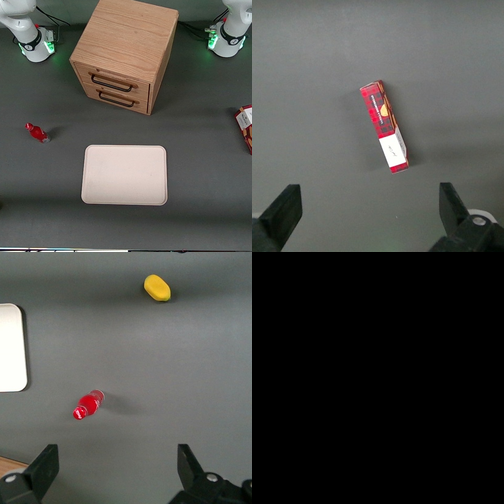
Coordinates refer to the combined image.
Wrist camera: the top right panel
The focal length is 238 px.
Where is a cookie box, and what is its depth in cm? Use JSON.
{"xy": [384, 126], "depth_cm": 54.1}
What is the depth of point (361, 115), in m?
0.641
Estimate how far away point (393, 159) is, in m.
0.551
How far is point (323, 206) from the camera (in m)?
0.697
